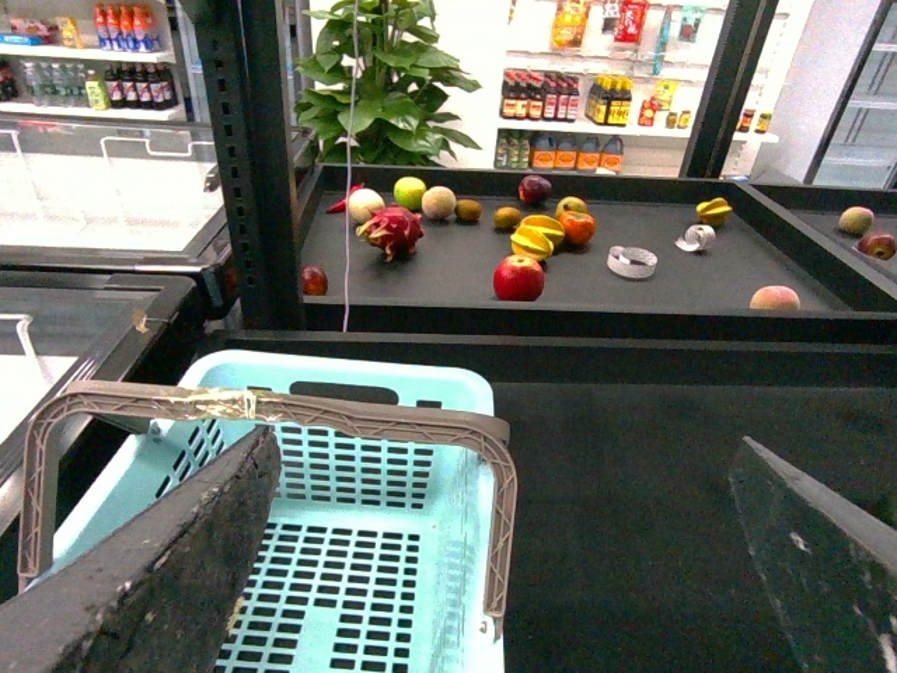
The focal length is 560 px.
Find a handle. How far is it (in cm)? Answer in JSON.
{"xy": [119, 403], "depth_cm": 32.0}
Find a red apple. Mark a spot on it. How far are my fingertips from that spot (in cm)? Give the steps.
Where the fingertips would meet: at (505, 445), depth ≈ 10.2 cm
Red apple: at (519, 279), depth ≈ 102.8 cm
Forward = object depth − fingertip depth = 102.8 − 10.2 = 92.6 cm
Right of the fingertips ≈ 11.9 cm
Down from the fingertips ≈ -13.6 cm
Total distance = √(forward² + right² + down²) = √(92.6² + 11.9² + (-13.6)²) = 94.3 cm
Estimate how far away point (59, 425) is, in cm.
32.8
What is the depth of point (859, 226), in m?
1.46
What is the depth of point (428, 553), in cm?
59.2
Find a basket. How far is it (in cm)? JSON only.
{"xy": [374, 564], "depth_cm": 57.7}
